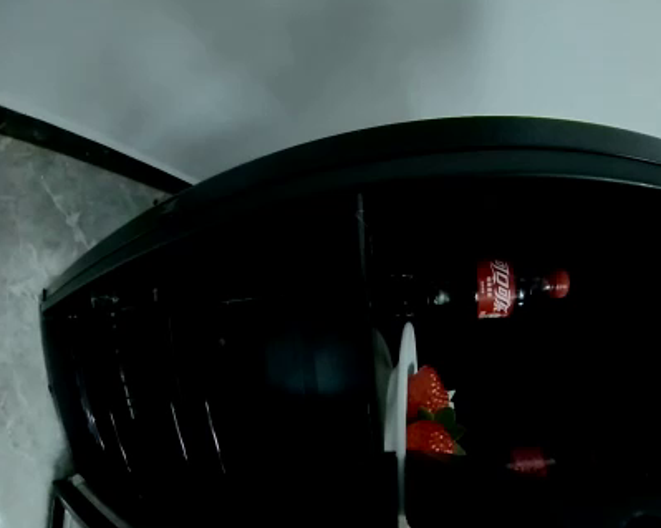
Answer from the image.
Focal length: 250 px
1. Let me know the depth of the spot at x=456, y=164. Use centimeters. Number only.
9.3
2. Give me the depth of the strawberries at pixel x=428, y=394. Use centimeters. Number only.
12.4
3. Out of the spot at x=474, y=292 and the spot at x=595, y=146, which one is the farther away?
spot at x=474, y=292
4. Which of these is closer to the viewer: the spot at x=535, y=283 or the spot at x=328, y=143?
spot at x=328, y=143
